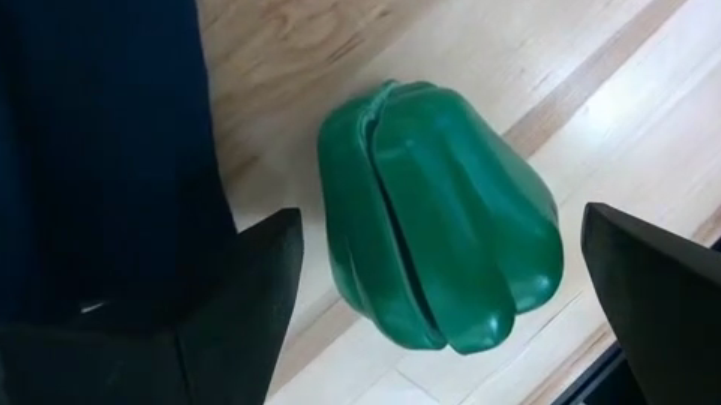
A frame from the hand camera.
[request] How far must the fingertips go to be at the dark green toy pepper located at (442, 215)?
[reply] About 1 in
